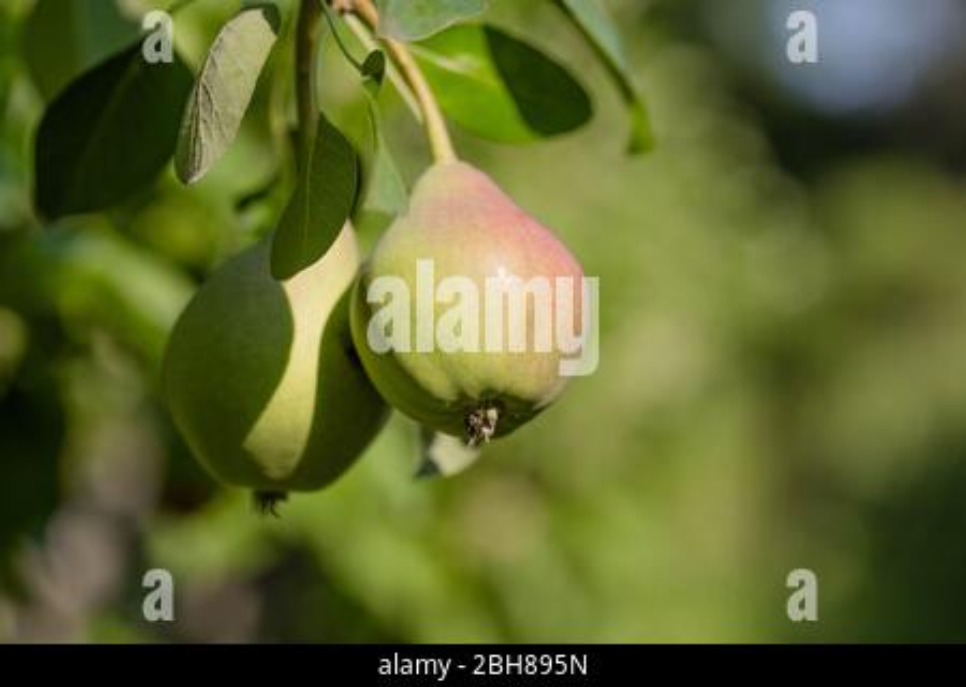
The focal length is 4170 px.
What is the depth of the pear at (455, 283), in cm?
86.6
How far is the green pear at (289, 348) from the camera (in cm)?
89.4
